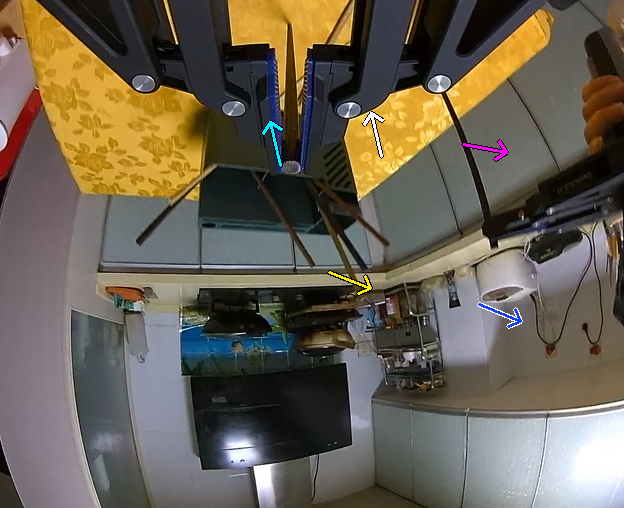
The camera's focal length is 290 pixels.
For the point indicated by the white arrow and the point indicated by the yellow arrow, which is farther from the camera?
The point indicated by the yellow arrow

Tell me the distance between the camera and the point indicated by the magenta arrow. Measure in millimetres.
713 millimeters

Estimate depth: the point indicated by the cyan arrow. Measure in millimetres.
82 millimeters

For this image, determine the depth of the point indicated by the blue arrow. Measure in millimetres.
1213 millimeters

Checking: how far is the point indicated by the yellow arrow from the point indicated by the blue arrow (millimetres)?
866 millimeters

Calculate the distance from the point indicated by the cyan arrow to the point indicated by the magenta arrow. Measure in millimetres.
928 millimeters

